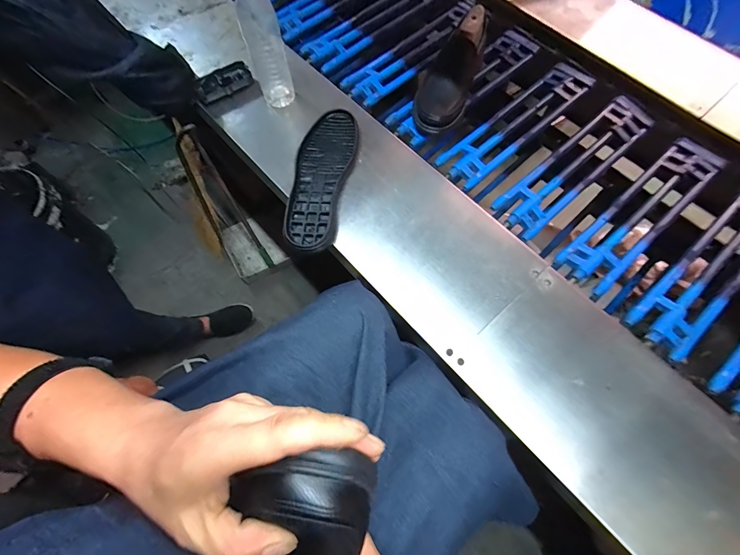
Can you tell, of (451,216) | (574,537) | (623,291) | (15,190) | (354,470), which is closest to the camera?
(354,470)

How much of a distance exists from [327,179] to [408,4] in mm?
544

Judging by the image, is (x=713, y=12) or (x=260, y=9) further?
(x=260, y=9)

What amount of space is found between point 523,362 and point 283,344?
338 millimetres

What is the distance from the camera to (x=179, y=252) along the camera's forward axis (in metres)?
1.374

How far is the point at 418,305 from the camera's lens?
0.516 m

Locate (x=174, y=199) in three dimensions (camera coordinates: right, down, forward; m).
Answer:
(-0.847, -0.336, 1.476)

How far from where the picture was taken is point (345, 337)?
0.455m

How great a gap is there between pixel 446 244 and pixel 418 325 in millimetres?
149

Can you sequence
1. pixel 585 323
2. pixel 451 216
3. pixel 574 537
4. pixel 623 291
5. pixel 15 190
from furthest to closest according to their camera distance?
pixel 15 190 → pixel 574 537 → pixel 623 291 → pixel 451 216 → pixel 585 323

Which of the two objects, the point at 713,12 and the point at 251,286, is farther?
the point at 251,286

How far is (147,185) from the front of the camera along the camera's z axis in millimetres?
1459

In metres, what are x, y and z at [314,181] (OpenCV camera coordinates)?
(-0.097, -0.167, 0.602)

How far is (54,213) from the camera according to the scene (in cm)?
106.4

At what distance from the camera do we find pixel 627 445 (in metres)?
0.457

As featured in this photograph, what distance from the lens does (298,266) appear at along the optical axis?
1352 mm

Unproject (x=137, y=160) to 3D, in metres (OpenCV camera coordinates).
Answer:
(-1.071, -0.537, 1.571)

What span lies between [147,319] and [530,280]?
1047mm

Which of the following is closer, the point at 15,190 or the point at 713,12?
the point at 713,12

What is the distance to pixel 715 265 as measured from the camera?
59.5 centimetres

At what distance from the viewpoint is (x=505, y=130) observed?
687mm

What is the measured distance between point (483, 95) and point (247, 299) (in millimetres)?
1070

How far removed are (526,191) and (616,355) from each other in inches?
12.20
